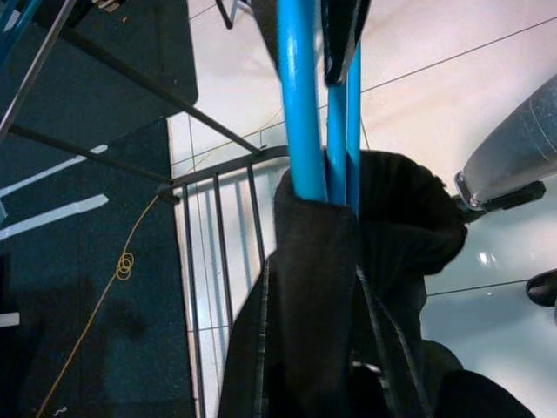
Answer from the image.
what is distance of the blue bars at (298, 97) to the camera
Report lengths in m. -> 0.067m
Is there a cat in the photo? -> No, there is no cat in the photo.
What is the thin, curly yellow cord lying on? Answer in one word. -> Mat
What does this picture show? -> A view looking down at blue tubes standing in black fabric, beside a black metal frame on a pale tiled floor with a dark mat.
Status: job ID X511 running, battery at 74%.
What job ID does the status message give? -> X511
